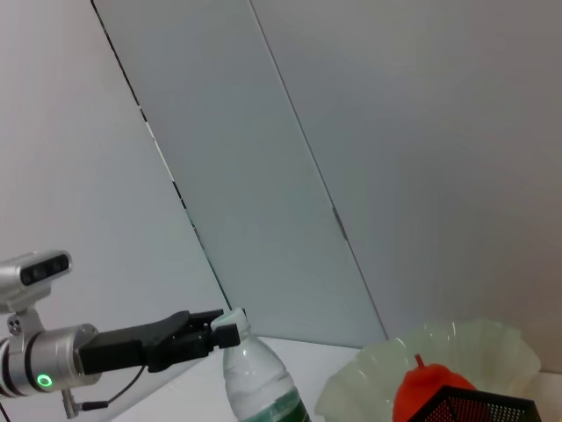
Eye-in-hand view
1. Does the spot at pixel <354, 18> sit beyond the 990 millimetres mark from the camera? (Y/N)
N.
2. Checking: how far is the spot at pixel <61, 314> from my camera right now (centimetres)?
87.5 centimetres.
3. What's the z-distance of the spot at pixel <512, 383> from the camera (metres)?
0.501 metres.
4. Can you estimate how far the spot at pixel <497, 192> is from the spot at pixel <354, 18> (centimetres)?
22.1 centimetres.
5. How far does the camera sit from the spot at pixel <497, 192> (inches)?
19.5 inches.
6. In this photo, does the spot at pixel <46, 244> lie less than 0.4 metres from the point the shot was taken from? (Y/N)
N.
